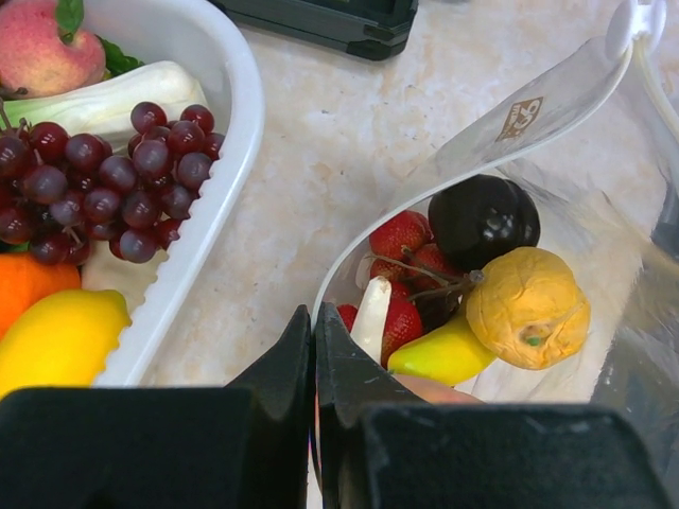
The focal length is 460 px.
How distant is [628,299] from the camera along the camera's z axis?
1.280 ft

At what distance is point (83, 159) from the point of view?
23.9cm

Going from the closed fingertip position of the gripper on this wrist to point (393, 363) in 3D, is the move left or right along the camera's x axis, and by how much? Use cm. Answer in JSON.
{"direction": "right", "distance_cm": 3.4}

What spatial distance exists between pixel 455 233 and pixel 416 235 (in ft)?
0.096

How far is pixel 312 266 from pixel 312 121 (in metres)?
0.132

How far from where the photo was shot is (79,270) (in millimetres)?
300

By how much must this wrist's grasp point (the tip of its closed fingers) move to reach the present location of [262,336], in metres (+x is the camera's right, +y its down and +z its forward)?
(-0.054, 0.045, 0.210)

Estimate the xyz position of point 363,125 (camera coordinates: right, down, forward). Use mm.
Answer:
(21, -115, 409)

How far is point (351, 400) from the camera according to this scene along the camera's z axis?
7.6 cm

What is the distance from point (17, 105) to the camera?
272 mm

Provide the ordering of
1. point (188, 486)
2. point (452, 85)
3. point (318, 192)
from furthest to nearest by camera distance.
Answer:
point (452, 85), point (318, 192), point (188, 486)

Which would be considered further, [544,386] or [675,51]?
[675,51]

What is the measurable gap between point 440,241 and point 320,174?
151 mm

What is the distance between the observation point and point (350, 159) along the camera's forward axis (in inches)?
15.77

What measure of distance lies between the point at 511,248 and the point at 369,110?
207 mm

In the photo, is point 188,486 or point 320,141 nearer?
point 188,486

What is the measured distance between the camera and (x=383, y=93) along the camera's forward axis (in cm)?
41.8

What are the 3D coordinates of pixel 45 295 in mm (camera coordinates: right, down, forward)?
(-174, 24, 261)

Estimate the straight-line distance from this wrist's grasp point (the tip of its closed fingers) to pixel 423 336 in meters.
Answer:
0.114

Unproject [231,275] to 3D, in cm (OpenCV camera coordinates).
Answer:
(-8.8, 1.7, 36.8)

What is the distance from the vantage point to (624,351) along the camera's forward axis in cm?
38.1

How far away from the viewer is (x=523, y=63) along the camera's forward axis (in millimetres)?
438

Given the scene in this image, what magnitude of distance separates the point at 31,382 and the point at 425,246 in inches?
9.02

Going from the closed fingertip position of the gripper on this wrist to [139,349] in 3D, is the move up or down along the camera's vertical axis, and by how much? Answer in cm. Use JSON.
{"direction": "down", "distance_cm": 2.5}

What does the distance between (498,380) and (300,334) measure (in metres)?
0.299

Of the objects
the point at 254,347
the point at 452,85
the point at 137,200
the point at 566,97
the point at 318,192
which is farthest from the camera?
the point at 452,85

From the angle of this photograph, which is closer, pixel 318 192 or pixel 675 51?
pixel 318 192
